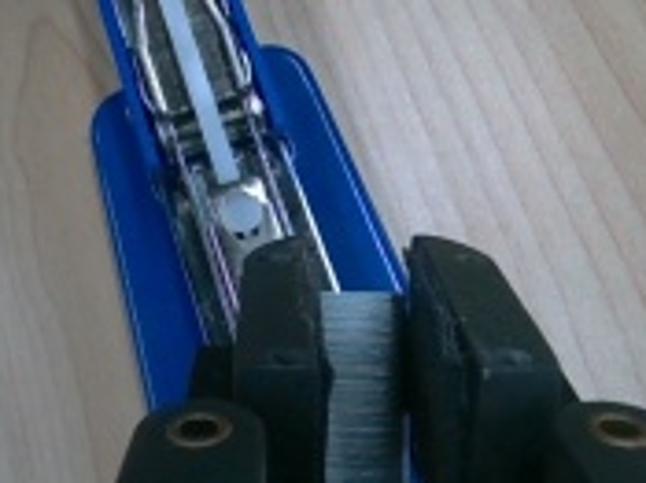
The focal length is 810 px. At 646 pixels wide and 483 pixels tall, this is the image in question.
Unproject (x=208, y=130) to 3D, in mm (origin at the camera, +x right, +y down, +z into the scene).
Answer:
(-20, -19, 142)

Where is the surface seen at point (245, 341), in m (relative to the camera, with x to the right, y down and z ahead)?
(-0.008, 0.010, 0.079)

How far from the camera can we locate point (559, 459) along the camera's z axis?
2.75 inches

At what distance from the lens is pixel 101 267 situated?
0.166 meters

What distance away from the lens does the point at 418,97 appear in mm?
178

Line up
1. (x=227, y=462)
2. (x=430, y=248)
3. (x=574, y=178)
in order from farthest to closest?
(x=574, y=178) → (x=430, y=248) → (x=227, y=462)

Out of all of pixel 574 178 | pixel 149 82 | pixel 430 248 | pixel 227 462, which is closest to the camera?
pixel 227 462

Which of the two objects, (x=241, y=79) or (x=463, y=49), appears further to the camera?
(x=463, y=49)

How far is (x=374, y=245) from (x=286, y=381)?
8.4cm

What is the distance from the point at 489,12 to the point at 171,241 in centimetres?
9.0

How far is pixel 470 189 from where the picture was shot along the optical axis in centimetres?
17.1

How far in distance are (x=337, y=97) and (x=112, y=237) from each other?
0.058 meters

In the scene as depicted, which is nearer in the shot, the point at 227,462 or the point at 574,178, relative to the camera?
the point at 227,462

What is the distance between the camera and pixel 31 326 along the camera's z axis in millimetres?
162

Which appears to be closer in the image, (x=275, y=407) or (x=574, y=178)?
(x=275, y=407)

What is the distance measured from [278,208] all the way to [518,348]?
70 millimetres

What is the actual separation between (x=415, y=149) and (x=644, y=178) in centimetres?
4.8

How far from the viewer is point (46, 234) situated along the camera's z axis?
0.552ft

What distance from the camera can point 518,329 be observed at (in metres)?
0.079

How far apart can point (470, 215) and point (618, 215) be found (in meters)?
0.031

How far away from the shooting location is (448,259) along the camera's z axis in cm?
9.4

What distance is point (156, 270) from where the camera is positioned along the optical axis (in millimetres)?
152

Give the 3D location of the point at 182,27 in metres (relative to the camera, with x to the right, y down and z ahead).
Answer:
(-0.026, -0.039, 0.146)
